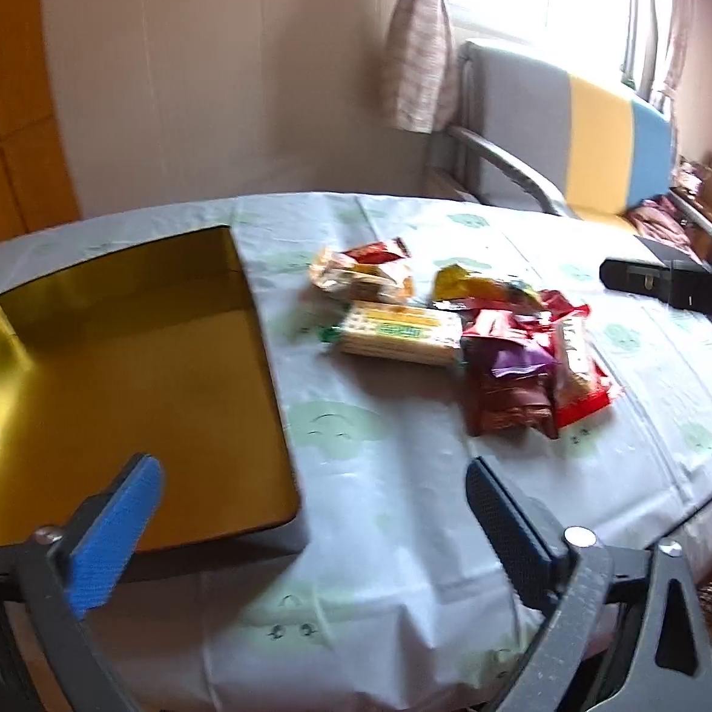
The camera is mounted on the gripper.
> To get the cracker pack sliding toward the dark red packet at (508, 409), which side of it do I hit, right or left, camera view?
Left
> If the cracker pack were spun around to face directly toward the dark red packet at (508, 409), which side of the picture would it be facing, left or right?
Right
